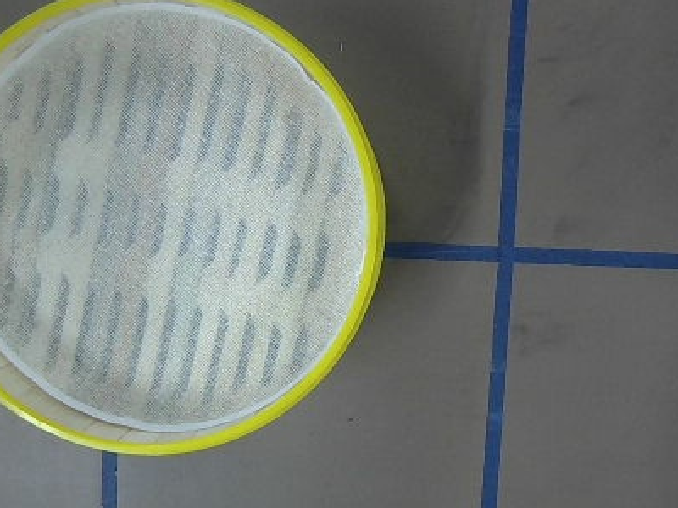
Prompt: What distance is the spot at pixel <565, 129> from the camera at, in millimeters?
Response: About 472 mm

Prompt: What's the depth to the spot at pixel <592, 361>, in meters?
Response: About 0.483 m

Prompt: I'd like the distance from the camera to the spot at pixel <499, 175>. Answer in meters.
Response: About 0.476 m

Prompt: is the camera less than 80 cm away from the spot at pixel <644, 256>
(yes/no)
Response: Yes

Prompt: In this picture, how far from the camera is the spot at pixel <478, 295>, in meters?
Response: About 0.483 m

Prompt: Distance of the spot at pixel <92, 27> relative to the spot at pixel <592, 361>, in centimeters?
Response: About 34.2 cm

